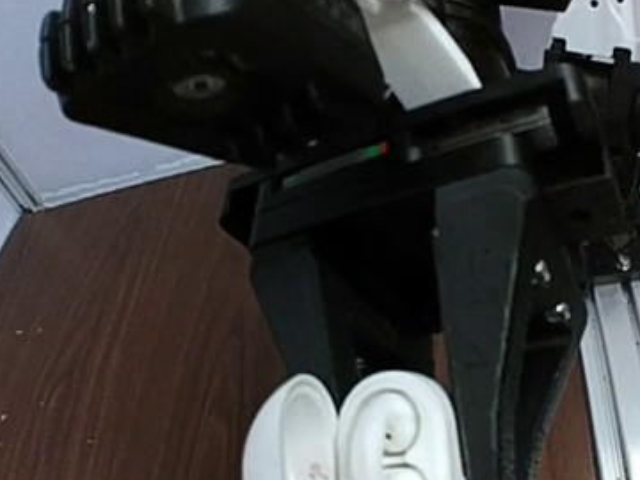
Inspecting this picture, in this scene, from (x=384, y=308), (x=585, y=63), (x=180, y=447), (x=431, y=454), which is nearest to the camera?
(x=431, y=454)

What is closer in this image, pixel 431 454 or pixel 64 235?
pixel 431 454

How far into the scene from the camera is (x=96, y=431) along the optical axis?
0.484m

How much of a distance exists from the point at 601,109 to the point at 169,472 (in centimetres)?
41.6

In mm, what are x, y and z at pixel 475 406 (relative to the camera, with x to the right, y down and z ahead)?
(29, 31, 107)

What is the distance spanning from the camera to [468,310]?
0.112 m

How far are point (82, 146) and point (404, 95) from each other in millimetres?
742

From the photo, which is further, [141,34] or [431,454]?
[431,454]

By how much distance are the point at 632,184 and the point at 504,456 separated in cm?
39.1

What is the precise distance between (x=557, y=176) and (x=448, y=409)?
0.193ft

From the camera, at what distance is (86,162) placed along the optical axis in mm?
799

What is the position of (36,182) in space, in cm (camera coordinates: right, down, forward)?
(-42.8, -9.4, 83.8)

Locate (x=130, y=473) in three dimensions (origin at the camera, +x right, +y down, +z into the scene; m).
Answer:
(-0.158, 0.182, 0.442)

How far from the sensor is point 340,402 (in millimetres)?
121

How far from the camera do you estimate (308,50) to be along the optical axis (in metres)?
0.081

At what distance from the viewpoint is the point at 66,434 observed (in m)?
0.495

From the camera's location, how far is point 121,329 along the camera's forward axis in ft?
1.851

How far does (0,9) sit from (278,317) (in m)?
0.712

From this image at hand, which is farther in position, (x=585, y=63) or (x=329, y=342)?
(x=585, y=63)

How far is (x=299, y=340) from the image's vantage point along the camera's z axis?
132 mm

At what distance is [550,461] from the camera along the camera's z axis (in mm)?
341

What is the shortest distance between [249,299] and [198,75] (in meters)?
0.460

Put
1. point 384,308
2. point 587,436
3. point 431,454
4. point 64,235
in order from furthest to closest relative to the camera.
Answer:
1. point 64,235
2. point 587,436
3. point 384,308
4. point 431,454
